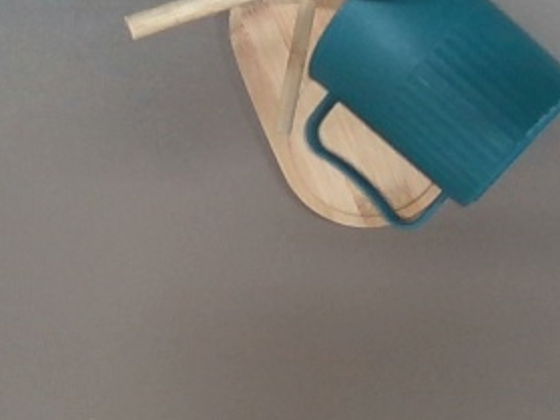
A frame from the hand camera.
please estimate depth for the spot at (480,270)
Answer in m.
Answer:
~0.608 meters
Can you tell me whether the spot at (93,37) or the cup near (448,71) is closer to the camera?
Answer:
the cup near (448,71)
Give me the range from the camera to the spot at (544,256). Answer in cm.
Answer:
~60.8 centimeters
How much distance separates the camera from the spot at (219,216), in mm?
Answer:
~589 millimeters
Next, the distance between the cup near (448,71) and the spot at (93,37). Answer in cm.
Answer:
~32.3 centimeters
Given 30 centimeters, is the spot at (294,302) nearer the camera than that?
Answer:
nope
